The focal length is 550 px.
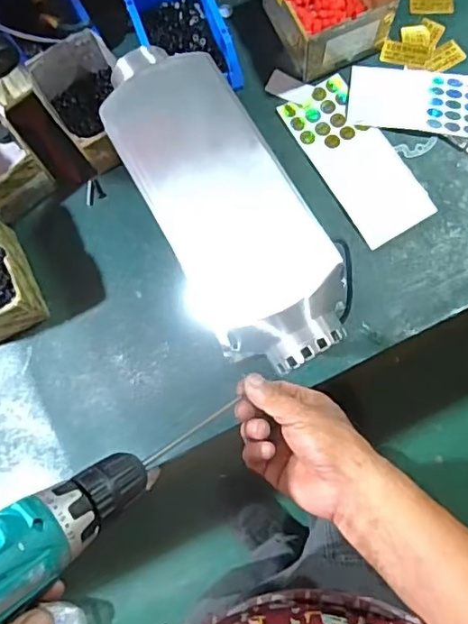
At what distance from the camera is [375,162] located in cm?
74.0

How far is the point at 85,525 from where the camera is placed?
365mm

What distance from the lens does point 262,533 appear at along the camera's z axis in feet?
4.26

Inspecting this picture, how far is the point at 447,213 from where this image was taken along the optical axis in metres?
0.73

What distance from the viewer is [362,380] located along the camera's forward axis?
1.40m

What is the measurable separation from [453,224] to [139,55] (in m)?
0.45

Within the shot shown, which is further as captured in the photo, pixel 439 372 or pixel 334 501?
pixel 439 372

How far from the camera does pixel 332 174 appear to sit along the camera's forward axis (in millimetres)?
742

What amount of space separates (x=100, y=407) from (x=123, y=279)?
16.7 centimetres

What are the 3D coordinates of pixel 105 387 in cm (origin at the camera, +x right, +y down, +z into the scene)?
(-16.5, 9.5, 72.5)

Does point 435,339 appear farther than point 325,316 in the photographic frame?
Yes

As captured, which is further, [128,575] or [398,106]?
[128,575]

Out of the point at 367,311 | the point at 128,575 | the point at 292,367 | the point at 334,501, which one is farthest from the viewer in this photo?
the point at 128,575

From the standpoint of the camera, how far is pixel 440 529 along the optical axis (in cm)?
39.4

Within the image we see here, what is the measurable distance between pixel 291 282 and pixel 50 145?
1.388 feet

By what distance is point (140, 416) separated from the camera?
720mm

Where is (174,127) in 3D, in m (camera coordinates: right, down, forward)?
(-0.060, -0.187, 0.549)

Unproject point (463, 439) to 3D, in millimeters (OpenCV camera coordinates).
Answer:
(571, 316, 1376)

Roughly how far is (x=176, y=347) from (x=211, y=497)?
751 mm

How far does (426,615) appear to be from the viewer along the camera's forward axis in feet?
1.27

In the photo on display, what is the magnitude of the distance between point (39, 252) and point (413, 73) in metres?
0.58

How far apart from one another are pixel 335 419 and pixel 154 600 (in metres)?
1.11

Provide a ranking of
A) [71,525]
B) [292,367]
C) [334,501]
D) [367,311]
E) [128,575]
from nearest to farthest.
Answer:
[71,525] < [334,501] < [292,367] < [367,311] < [128,575]
